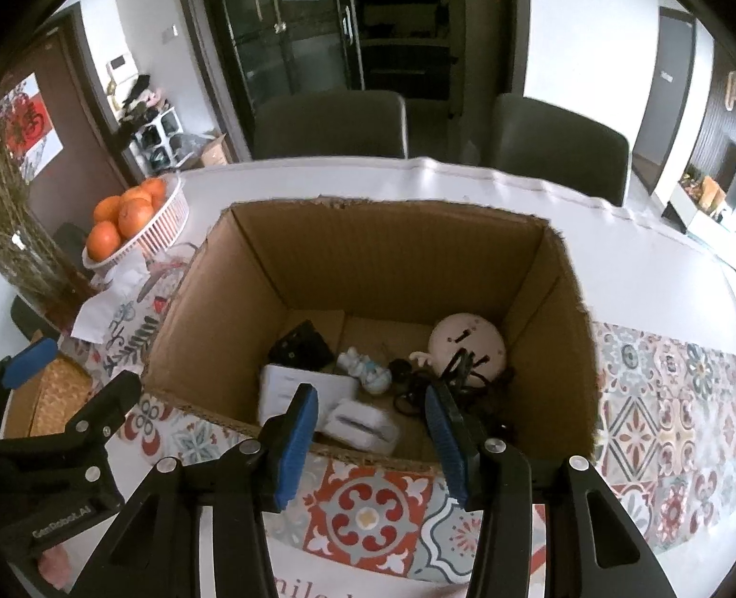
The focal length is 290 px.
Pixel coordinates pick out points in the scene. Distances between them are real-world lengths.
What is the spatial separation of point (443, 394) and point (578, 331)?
0.278ft

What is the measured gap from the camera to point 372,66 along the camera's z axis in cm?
229.4

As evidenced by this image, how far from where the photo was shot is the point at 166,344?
14.4 centimetres

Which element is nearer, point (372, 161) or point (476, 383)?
point (476, 383)

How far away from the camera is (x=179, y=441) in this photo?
0.242m

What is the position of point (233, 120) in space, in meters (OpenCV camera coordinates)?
(-0.781, -1.059, 1.358)

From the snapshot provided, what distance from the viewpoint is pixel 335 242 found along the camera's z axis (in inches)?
8.45

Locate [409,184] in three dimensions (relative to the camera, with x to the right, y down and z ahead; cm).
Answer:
(6.7, -18.8, 45.2)

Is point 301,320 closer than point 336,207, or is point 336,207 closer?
point 336,207

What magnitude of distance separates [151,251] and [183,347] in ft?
1.189

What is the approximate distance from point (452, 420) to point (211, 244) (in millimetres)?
185

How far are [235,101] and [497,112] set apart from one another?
4.860 ft

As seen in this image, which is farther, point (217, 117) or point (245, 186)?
point (217, 117)

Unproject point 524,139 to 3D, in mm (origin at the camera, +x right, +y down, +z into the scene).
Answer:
(359, -375, 535)

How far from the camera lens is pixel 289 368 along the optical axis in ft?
0.759

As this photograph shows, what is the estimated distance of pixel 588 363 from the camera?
0.108 m

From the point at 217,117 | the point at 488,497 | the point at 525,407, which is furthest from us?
the point at 217,117

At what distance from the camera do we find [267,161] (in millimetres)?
569

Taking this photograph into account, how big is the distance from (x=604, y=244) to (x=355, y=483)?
47.1 cm

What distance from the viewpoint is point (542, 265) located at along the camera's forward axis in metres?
0.170

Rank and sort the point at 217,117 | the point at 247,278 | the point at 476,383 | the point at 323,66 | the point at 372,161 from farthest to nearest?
the point at 217,117 > the point at 323,66 > the point at 372,161 > the point at 247,278 > the point at 476,383

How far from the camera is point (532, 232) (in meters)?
0.167

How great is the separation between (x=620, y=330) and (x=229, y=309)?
0.425 metres
